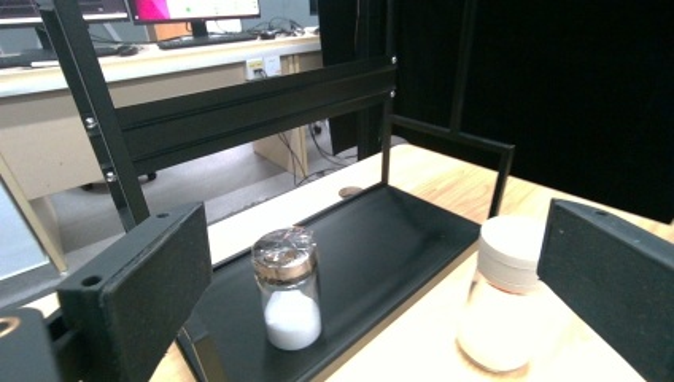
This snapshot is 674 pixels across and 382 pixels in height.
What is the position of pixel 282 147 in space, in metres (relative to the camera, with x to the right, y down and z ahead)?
(-0.341, -0.277, 2.148)

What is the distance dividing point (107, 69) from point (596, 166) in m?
1.565

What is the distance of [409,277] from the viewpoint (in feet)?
1.319

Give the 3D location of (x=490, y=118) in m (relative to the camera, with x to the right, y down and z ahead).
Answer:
(0.452, -0.216, 1.015)

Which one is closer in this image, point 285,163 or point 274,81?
point 274,81

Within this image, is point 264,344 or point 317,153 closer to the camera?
point 264,344

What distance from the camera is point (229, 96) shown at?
37.0 cm

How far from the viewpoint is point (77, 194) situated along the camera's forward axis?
6.665 feet

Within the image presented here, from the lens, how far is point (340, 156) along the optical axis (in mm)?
2339

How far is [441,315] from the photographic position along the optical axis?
1.204 feet

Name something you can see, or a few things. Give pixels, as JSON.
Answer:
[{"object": "small glass shaker", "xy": [288, 287]}]

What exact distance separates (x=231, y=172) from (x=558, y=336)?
2102 millimetres

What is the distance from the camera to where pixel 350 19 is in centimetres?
133.9

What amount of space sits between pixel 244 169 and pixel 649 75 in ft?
6.543

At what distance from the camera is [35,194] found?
50.61 inches

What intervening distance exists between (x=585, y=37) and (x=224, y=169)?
78.39 inches

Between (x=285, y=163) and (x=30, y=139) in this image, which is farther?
(x=285, y=163)

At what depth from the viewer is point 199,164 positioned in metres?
2.350
